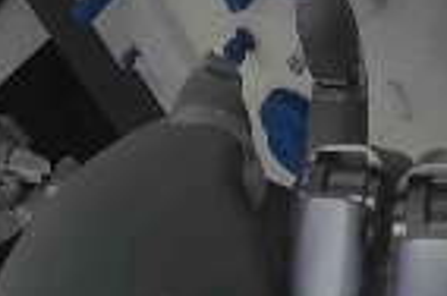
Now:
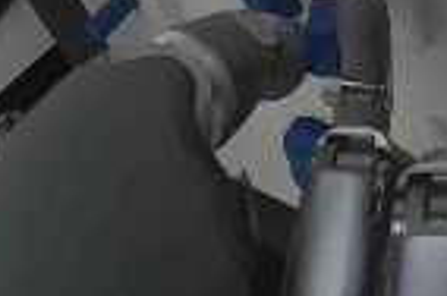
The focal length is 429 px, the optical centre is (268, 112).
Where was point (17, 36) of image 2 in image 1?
[6, 37]
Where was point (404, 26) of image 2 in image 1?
out of view
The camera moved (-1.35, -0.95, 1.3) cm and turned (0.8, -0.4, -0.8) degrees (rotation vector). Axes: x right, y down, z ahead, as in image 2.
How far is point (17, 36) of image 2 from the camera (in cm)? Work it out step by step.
In image 1: (6, 37)
Lens distortion: too large to triangulate
Depth by eye ≈ 120.0 cm
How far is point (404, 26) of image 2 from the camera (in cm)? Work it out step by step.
In image 1: out of view, so can't triangulate
Depth by eye ≈ 14.8 cm
